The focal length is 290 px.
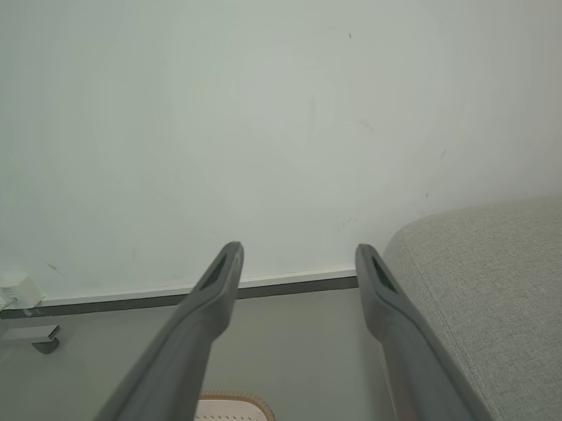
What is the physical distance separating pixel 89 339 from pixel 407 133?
0.977 meters

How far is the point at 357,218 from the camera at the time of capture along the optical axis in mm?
680

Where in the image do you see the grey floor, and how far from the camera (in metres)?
(291, 344), 0.651 metres

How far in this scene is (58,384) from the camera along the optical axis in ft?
2.224

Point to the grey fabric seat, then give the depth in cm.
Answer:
(542,293), 22.9 cm

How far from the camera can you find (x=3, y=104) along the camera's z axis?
64.3 cm

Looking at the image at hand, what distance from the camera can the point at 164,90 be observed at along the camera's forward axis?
598 millimetres

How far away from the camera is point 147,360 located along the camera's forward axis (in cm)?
6.5

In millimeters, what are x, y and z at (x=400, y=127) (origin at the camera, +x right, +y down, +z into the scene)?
(244, -171, 580)

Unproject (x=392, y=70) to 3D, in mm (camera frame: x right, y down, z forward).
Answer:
(208, -262, 537)

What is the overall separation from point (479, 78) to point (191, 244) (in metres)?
0.734

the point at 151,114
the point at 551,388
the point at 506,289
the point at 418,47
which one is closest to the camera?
the point at 551,388

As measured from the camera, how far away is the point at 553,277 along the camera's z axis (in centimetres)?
23.8

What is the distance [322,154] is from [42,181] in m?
0.671

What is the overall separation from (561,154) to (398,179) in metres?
0.349

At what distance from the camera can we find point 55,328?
29.78 inches

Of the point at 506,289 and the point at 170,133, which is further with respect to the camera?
the point at 170,133

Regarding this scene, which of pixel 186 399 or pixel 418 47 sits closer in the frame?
pixel 186 399

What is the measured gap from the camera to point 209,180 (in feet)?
2.214

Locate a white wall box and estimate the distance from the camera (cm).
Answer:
[17, 293], 83.9 cm

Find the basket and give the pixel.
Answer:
(233, 403)
